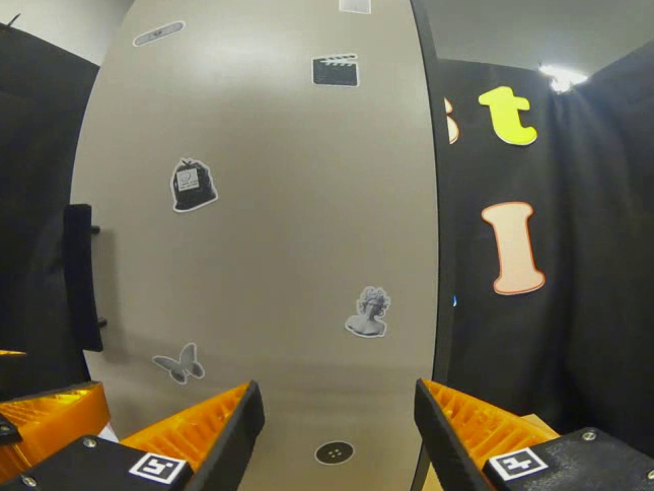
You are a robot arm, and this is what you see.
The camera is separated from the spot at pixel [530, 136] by 92.4 cm.
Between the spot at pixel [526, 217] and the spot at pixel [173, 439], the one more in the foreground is the spot at pixel [173, 439].
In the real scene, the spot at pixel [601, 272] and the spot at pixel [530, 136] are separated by 58.3 cm, point to point.
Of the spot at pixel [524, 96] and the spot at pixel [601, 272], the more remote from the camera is the spot at pixel [524, 96].
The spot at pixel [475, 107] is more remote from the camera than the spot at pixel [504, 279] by 13.4 cm.
